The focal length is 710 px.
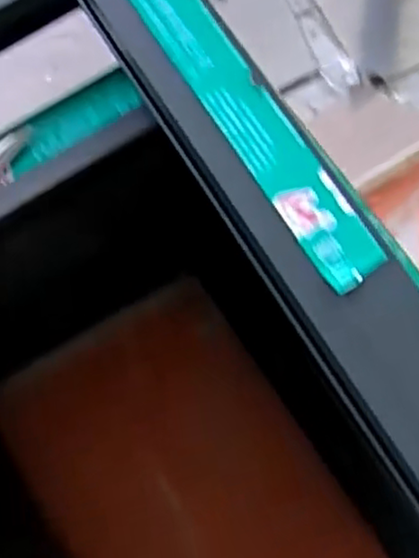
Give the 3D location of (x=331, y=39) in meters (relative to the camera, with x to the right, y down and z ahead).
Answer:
(0.193, -0.379, 1.113)

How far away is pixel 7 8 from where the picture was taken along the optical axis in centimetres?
56.9

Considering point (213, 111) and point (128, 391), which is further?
point (128, 391)

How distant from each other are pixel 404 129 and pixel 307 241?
2.462ft

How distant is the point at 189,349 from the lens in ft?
3.121

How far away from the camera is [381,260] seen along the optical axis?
44.0 centimetres

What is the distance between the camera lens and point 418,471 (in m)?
0.404

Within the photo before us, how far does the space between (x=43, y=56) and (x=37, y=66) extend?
0.020 metres

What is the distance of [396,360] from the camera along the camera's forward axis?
1.293 ft

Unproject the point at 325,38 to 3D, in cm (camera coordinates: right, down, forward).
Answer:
(18.6, -38.4, 112.3)

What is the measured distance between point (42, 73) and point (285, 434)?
0.674 m

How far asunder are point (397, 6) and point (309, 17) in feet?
0.520

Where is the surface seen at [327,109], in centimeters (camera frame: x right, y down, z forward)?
(19.1, -27.4, 114.1)

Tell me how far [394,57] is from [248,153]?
0.828m

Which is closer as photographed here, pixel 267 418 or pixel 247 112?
pixel 247 112

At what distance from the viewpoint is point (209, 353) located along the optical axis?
3.110ft

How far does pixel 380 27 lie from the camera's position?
3.896ft

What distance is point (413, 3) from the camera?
116.8 centimetres

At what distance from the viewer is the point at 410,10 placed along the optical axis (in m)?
1.170

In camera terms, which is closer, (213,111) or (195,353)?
(213,111)

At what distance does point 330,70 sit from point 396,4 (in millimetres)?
184
